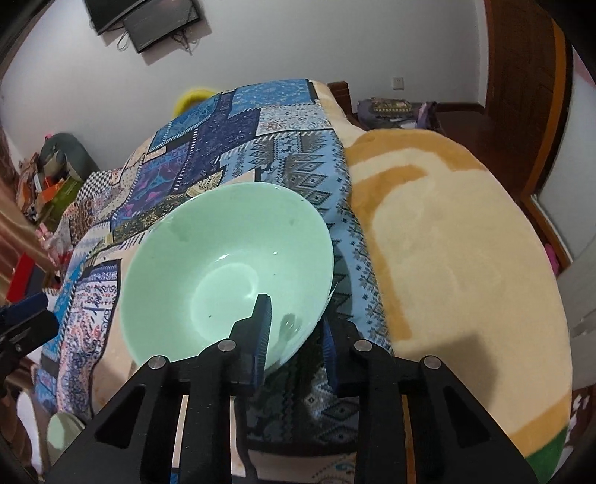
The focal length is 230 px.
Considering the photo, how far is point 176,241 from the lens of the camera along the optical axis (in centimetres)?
16.7

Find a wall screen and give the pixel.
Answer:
(141, 18)

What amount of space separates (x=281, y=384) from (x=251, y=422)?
0.096 feet

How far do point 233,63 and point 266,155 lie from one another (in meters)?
1.11

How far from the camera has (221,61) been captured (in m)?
0.90

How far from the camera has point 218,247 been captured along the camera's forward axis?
17.8 centimetres

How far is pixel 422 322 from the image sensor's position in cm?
10.5

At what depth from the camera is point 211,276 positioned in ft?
0.58

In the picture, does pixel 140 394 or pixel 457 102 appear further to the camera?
pixel 457 102

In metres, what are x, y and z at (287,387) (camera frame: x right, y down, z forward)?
(-0.002, 0.077, 0.110)

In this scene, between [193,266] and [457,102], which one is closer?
[193,266]

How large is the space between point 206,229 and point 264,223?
49mm

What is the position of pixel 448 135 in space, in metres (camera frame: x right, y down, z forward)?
(1.019, -0.733, 1.112)

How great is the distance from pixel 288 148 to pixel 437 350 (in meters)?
0.29

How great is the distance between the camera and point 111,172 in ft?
2.28

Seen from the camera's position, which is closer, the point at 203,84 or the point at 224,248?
the point at 224,248

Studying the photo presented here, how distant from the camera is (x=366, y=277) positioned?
0.14 m

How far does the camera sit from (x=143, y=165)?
1.739ft

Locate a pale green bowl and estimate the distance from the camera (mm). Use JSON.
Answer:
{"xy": [209, 268], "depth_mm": 178}
